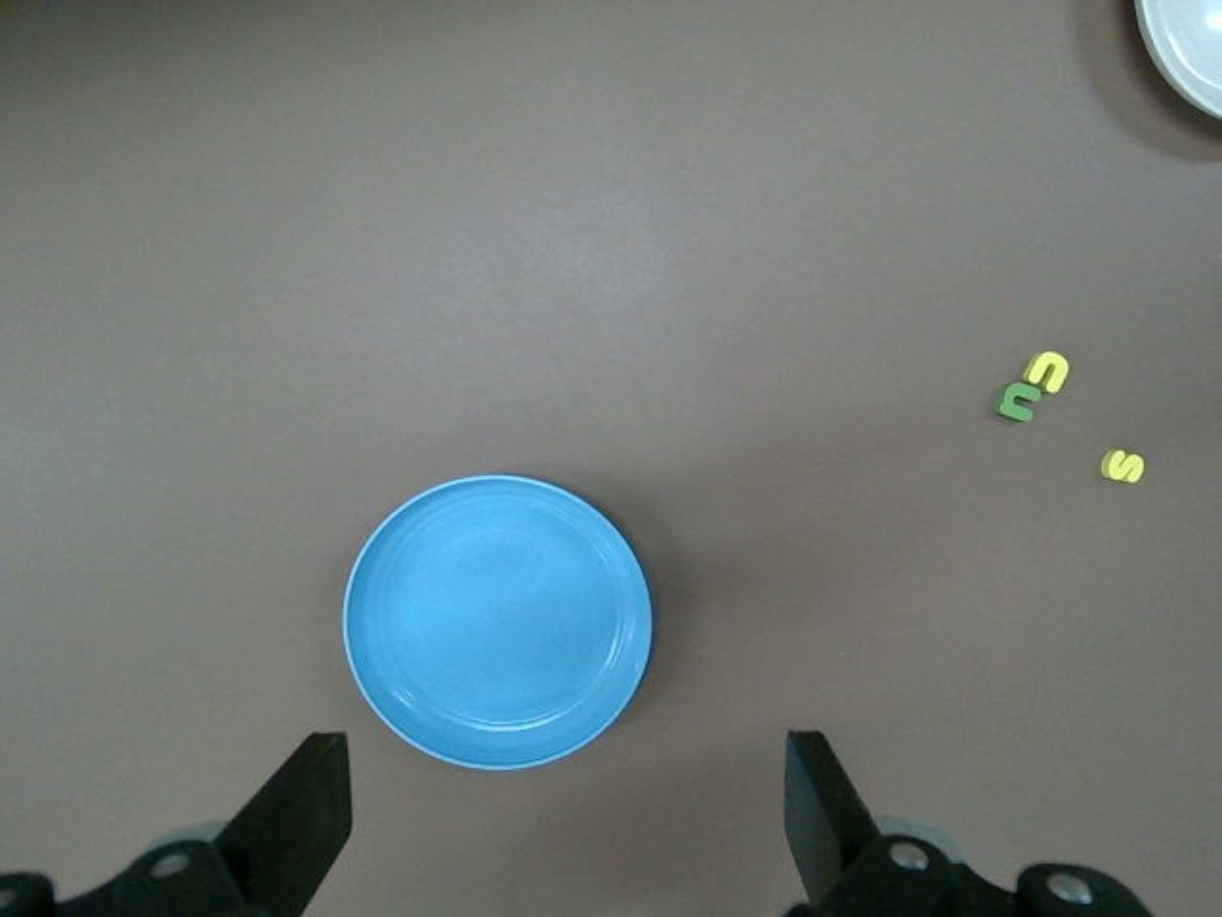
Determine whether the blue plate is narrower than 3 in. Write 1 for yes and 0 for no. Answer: 0
